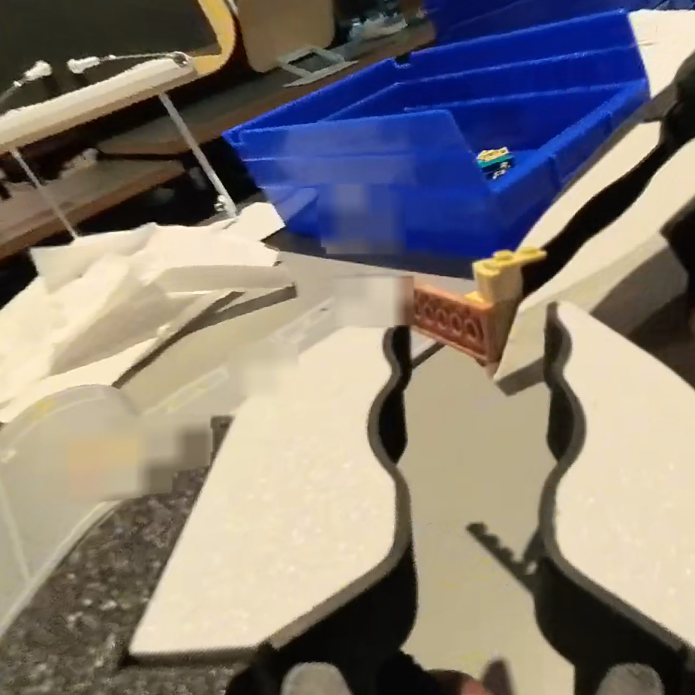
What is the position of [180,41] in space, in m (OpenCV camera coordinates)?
(-0.152, -0.302, 0.656)

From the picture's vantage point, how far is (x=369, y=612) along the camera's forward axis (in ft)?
0.23

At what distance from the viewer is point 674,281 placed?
126 millimetres

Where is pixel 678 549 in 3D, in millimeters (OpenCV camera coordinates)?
(39, 24, 65)

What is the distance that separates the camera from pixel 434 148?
0.37m

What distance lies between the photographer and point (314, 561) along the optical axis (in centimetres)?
7.3

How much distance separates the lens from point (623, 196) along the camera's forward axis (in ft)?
0.53

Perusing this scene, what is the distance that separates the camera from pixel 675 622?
0.188ft

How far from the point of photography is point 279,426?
9.5 cm

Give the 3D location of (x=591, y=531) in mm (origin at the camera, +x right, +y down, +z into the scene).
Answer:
(30, 23, 69)

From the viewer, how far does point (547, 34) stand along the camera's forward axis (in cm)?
48.1

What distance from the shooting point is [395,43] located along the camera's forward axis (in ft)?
6.95

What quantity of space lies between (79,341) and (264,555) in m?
0.43
